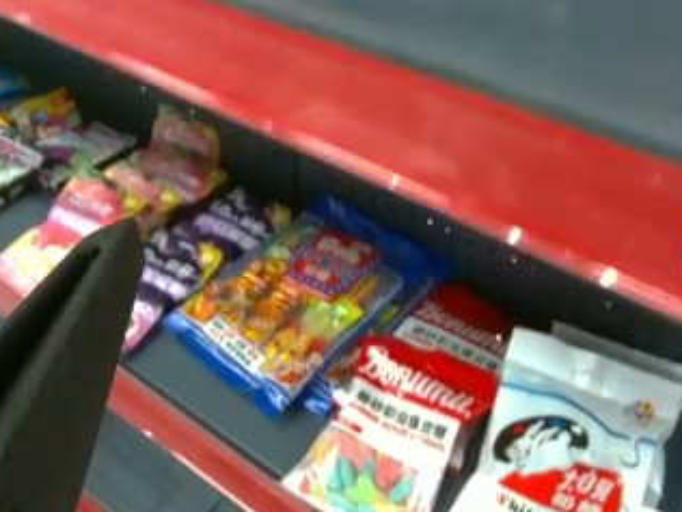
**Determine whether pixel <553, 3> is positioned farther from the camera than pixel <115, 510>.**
No.

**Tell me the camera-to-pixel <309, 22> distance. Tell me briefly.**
It's roughly 9.8 in from the lens.

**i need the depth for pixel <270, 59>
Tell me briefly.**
Roughly 10.0 in.

